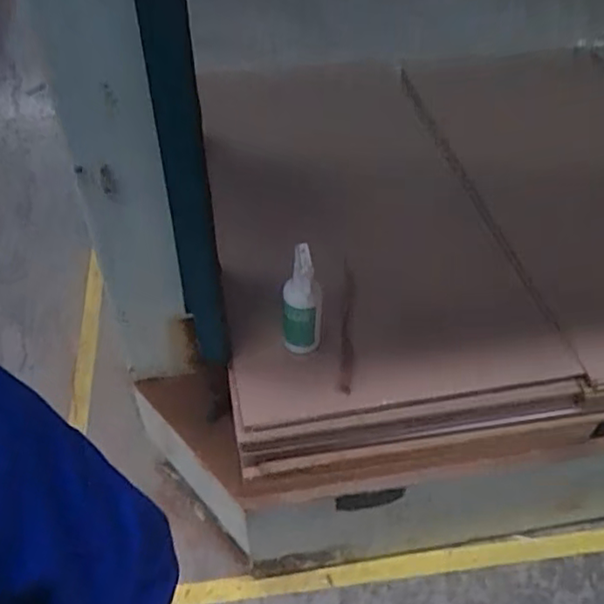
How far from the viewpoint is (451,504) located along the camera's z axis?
127.1 centimetres

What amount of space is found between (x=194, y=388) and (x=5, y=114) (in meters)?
1.724

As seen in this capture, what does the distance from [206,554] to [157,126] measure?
0.964 metres

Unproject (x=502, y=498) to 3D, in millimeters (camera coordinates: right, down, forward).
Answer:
(411, 404, 1326)

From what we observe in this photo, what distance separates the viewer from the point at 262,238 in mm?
1700

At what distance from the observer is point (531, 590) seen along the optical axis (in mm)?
1407

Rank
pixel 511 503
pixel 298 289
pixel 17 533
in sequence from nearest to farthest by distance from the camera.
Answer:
pixel 17 533 → pixel 298 289 → pixel 511 503

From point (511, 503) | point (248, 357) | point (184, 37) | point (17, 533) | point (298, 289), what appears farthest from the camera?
point (511, 503)

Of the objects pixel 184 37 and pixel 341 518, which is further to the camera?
pixel 341 518

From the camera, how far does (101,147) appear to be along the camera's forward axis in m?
0.946

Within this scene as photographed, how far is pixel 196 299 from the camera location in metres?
1.177

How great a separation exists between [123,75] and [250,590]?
1066 millimetres

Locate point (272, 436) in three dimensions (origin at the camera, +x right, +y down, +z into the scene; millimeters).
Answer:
(-48, 224, 1071)

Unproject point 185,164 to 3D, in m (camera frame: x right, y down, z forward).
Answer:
(-0.171, -0.202, 0.950)

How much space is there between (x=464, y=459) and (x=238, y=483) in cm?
42.2

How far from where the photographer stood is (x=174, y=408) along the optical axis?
1.316 meters

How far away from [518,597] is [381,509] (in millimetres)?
441

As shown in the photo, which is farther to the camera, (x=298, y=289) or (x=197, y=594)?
(x=197, y=594)

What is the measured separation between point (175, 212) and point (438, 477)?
0.678m

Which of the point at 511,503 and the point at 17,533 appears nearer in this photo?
the point at 17,533

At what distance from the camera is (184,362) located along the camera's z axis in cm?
127.7

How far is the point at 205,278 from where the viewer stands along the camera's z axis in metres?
1.138

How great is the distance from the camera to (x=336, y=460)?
1.142m
